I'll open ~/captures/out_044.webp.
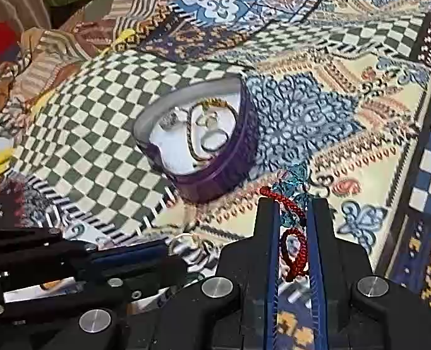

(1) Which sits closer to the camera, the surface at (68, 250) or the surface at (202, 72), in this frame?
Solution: the surface at (68, 250)
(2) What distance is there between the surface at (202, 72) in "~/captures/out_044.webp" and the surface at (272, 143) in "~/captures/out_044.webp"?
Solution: 11.6 centimeters
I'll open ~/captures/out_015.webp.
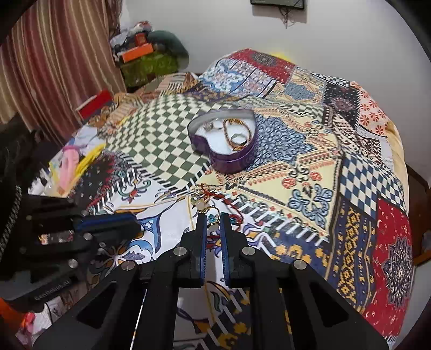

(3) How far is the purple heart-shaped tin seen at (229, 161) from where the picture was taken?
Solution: 19.6 centimeters
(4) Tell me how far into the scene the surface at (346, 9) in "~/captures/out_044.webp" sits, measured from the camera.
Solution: 49.3 centimeters
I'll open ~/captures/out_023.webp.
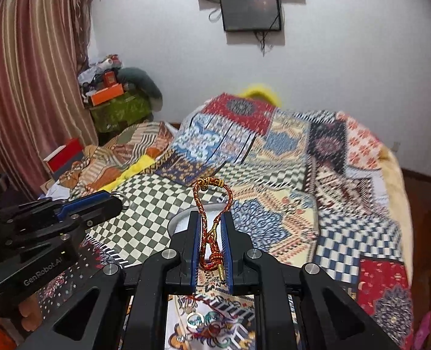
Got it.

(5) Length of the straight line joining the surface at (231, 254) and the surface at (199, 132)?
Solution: 52.3 centimeters
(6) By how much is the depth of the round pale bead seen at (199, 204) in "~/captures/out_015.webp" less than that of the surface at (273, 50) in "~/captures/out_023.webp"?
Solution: 89.5 centimeters
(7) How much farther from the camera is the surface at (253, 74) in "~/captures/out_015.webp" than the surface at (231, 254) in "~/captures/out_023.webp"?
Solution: 38.3 centimeters
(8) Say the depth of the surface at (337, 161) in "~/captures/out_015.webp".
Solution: 17.3 centimeters
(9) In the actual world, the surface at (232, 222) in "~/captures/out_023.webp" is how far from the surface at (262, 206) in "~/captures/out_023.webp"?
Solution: 22.6 centimeters
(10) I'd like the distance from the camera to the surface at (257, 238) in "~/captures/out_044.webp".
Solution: 10.1 centimeters
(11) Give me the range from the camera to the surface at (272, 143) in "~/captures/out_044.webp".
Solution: 30.8 centimeters
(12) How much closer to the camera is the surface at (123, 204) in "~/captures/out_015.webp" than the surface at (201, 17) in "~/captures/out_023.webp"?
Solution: 86.6 centimeters
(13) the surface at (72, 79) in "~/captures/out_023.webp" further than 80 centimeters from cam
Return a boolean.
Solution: true
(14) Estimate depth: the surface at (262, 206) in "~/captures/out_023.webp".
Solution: 31.9 centimeters
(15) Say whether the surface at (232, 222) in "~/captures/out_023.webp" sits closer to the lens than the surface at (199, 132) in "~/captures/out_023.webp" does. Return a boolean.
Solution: true
